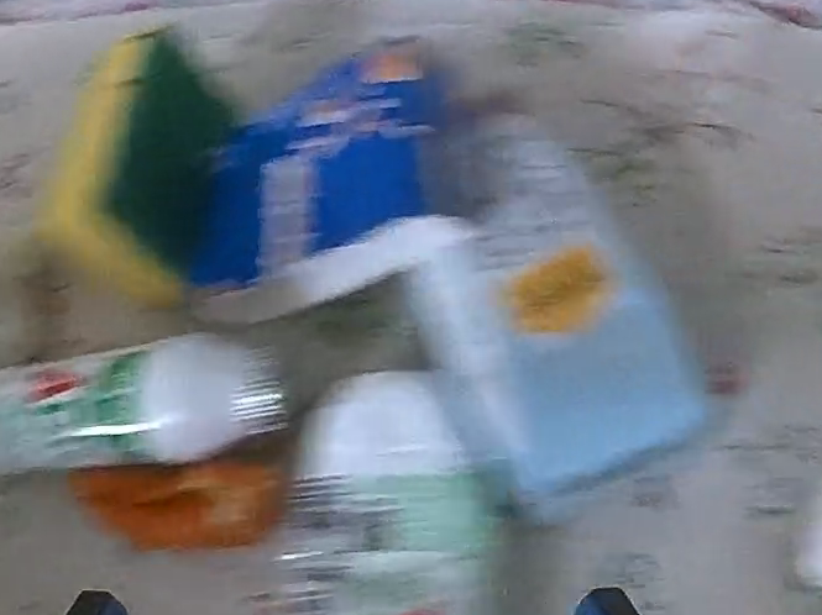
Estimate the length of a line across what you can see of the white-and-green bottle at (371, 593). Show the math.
Real size ≈ 5.6 cm
Opposite edges: (278, 584), (500, 606)
Size in the image = √((500 - 278)² + (606 - 584)²) = 223 px
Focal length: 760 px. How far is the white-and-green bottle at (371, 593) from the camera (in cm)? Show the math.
Distance = focal length × real size / size in the image = 760 × 5.6 / 223 = 19.1 cm
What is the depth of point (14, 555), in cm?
23.6
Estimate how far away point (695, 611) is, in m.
0.175
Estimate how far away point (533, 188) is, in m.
0.196
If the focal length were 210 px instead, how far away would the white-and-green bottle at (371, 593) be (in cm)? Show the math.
Distance = focal length × real size / size in the image = 210 × 5.6 / 223 = 5.3 cm
